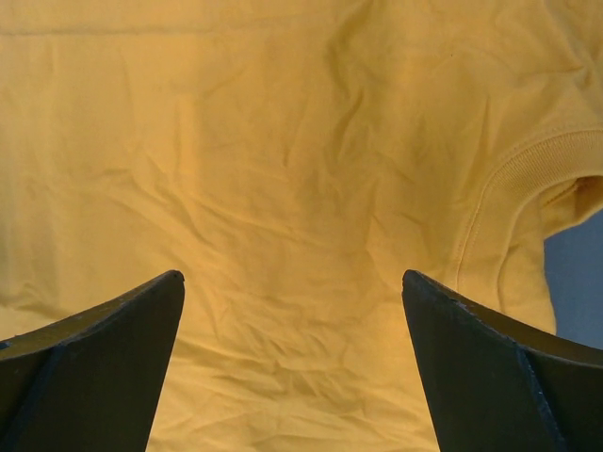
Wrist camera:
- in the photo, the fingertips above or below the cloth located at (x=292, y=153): below
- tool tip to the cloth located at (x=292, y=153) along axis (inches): 4.0
